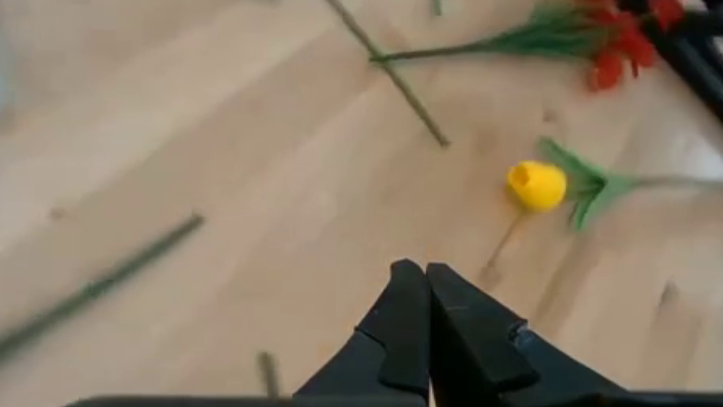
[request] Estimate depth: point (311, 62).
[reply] Its depth is about 13.6 inches.
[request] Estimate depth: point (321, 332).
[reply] Its depth is about 11.1 inches.
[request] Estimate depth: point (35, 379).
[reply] Its depth is about 8.6 inches.
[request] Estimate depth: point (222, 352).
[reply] Its depth is about 10.0 inches.
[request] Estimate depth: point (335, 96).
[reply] Its depth is about 13.6 inches.
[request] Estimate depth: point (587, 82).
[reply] Its depth is about 19.6 inches.
